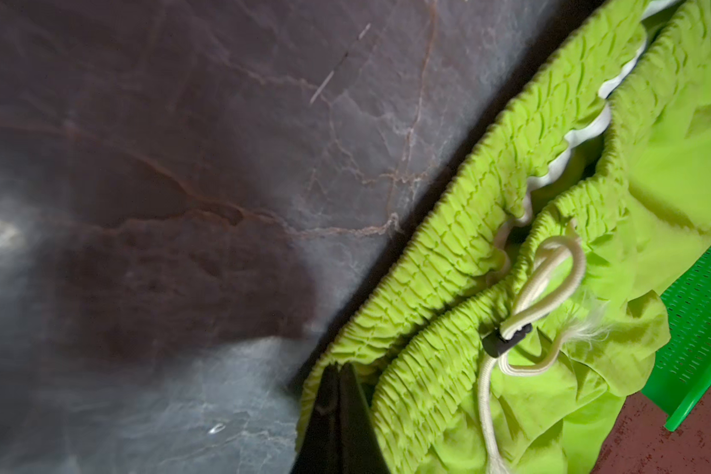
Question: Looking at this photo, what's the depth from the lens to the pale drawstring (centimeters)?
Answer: 12.1 centimeters

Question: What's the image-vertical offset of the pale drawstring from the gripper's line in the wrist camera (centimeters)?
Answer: 2.2 centimeters up

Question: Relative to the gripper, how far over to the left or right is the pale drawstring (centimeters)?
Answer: 9.4 centimeters right

